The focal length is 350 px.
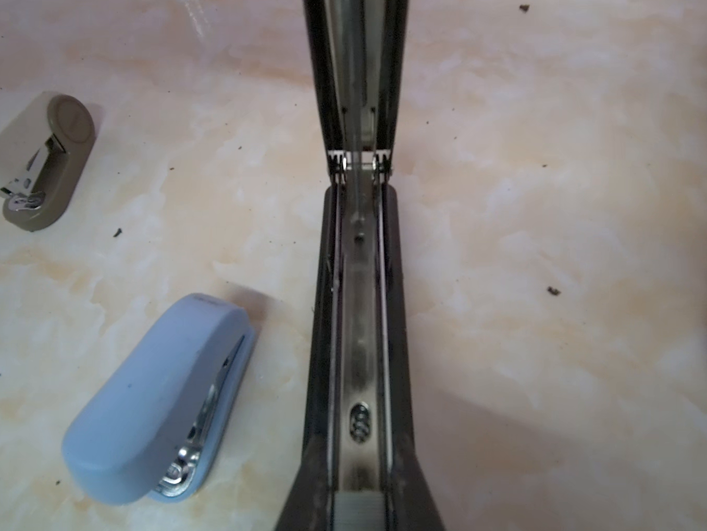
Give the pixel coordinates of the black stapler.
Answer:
(357,51)

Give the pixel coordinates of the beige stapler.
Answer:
(37, 159)

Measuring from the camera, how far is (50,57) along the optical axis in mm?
232

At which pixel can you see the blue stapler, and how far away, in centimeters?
(159, 403), 9.9 centimeters

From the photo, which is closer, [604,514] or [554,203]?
[604,514]

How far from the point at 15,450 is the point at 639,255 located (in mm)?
247

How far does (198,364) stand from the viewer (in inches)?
4.29

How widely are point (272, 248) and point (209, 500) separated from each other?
0.09 m

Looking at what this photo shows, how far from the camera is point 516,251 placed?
0.462 feet

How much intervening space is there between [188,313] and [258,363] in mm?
33

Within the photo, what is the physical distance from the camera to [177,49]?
0.22 m

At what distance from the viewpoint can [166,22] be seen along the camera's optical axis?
0.766ft

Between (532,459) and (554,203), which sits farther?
(554,203)

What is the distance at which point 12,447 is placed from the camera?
0.13 meters

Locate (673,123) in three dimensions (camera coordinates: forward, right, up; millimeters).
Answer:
(157, 146, 61)

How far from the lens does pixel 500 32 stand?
0.19 m

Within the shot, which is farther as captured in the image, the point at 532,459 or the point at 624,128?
the point at 624,128

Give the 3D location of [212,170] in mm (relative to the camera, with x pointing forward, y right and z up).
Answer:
(177, -72, 45)

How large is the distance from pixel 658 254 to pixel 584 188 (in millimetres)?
36

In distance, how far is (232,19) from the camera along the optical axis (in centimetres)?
22.7
